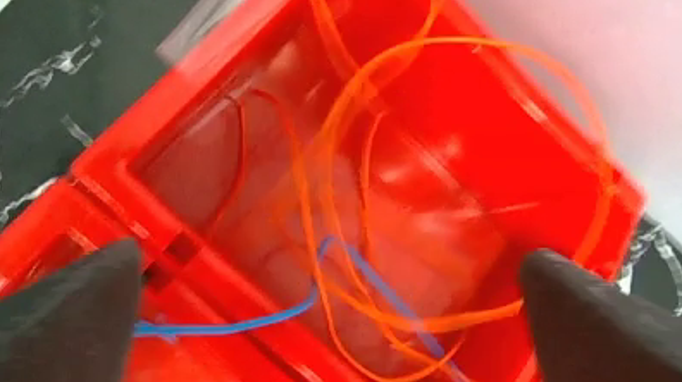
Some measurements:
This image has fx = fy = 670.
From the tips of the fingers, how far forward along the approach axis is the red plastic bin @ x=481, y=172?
Still 9.5 centimeters.

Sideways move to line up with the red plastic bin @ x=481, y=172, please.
It comes to 5.7 centimeters to the right.

